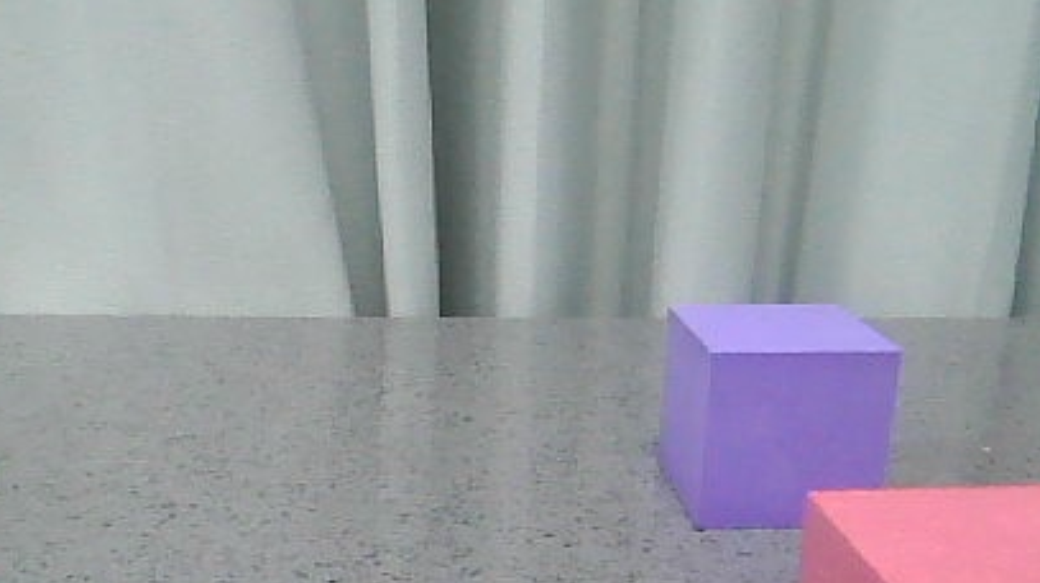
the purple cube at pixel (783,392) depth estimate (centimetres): 39.1
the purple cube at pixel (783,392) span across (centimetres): 7.9
